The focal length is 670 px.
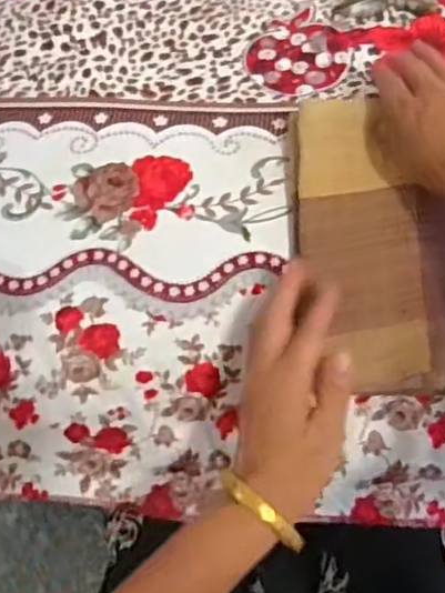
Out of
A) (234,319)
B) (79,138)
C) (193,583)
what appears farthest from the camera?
(79,138)

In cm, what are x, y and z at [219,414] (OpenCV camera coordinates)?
(-0.3, 8.0, 47.9)

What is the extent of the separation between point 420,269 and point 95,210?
0.24m

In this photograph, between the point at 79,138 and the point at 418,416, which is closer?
the point at 418,416

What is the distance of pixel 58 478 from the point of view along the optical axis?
507mm

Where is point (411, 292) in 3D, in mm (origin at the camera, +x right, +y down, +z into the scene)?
(124, -4, 444)

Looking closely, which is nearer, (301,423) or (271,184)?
(301,423)

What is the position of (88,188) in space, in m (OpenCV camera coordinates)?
(-0.104, -0.085, 0.509)

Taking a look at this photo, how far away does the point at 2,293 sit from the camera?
18.83 inches

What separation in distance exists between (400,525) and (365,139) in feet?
0.90

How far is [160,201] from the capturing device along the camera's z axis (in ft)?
1.63

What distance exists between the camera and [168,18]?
58.0cm

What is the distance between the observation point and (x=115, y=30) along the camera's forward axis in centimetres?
57.6

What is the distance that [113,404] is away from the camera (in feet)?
1.56

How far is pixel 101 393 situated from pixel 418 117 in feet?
0.94

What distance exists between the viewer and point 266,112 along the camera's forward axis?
1.746 ft

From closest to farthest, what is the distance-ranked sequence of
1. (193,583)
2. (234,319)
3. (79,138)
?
(193,583) < (234,319) < (79,138)

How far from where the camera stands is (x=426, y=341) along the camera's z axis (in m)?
0.43

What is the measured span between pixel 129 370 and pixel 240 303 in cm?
8.9

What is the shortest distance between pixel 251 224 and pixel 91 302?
0.13 m

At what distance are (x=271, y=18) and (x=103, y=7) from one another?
154 mm

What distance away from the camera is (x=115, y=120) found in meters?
0.54

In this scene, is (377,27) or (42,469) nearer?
(42,469)
